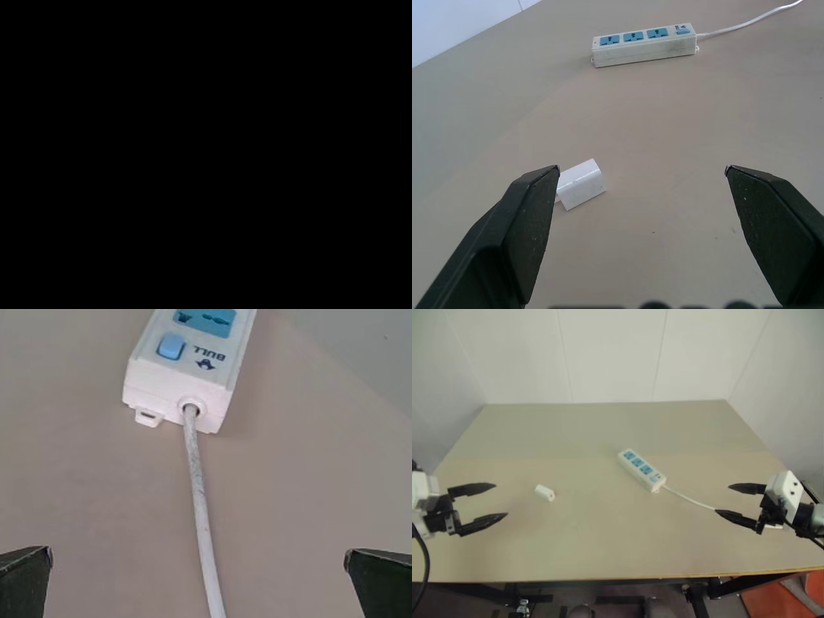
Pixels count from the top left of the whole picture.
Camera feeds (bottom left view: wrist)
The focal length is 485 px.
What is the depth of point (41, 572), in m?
0.10
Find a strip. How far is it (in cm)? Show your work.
Pixel: (200, 313)
Edges: (150, 319), (245, 348)
Span in the image = sqrt((245 - 150)^2 + (348 - 319)^2) = 99 px
True span ≈ 5.6 cm
Depth = focal length * true span / span in the image = 485 * 5.6 / 99 = 27.4 cm
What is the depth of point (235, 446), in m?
0.30
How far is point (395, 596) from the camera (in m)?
0.08
